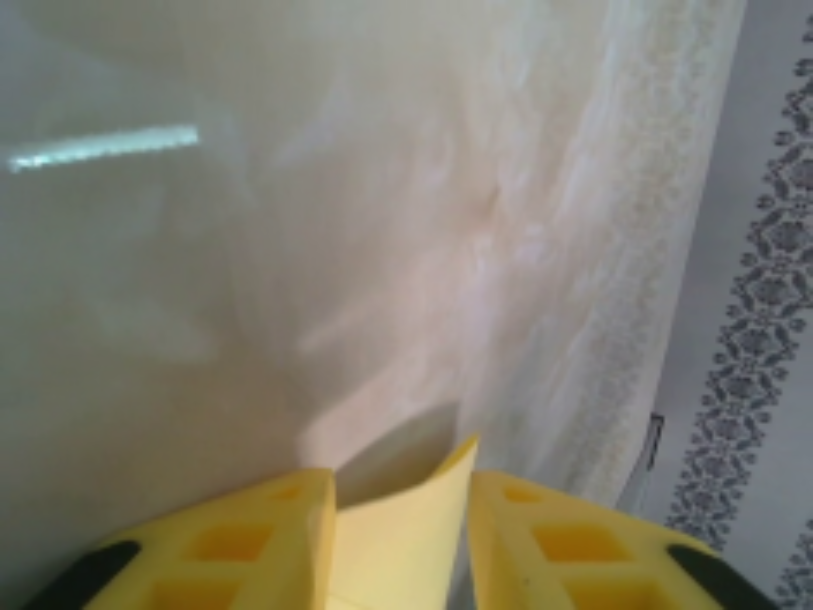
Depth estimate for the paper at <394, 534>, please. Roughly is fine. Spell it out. Twelve centimetres.
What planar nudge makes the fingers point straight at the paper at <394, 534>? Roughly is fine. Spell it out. Left zero centimetres, down three centimetres.
